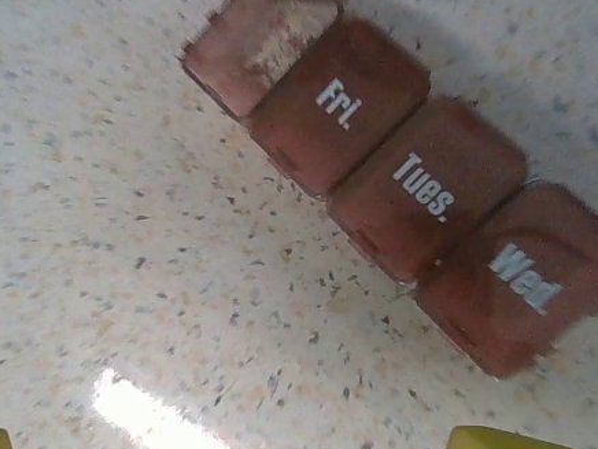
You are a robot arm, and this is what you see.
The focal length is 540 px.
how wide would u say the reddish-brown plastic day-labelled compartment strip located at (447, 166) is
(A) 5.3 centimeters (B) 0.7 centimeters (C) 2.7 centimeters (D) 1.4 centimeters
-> C
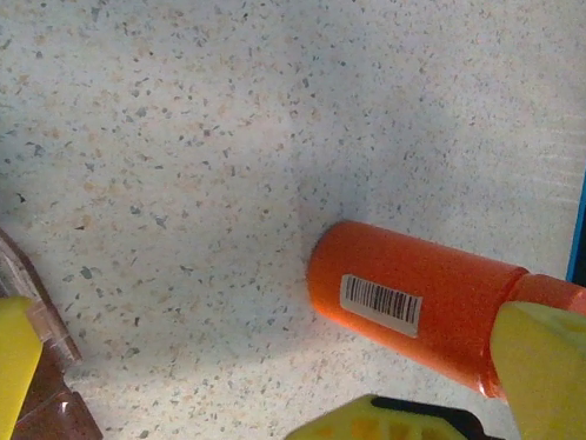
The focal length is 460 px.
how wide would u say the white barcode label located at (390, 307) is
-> 1.6 centimeters
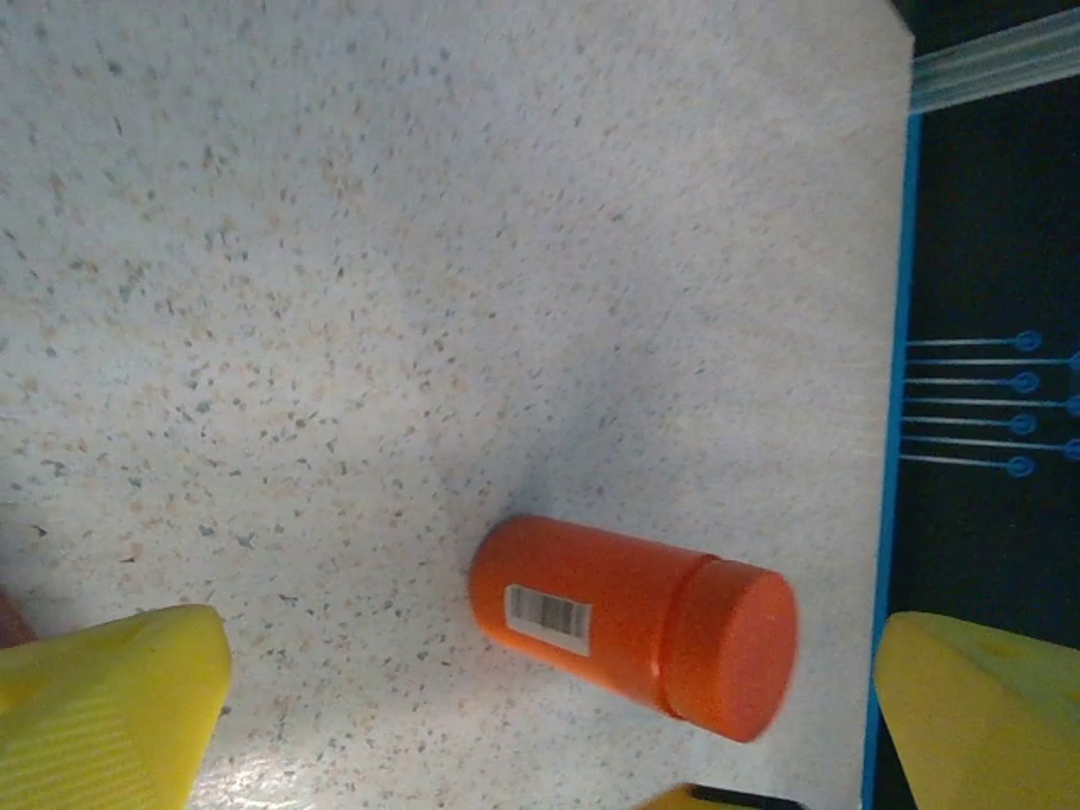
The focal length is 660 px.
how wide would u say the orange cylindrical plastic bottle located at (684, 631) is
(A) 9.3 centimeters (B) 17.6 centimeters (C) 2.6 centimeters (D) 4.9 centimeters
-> D
